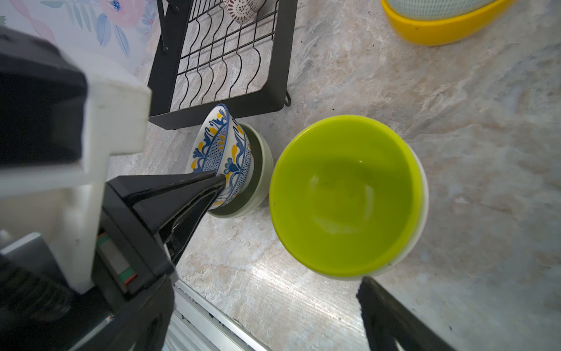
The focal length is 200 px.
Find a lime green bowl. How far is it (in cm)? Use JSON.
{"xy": [349, 199], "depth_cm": 18.6}
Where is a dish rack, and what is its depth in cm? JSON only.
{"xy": [221, 61], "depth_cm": 39.7}
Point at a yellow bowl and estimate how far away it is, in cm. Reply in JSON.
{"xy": [441, 32], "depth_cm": 17.1}
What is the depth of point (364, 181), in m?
0.180
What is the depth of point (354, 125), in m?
0.158
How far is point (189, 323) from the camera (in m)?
0.311
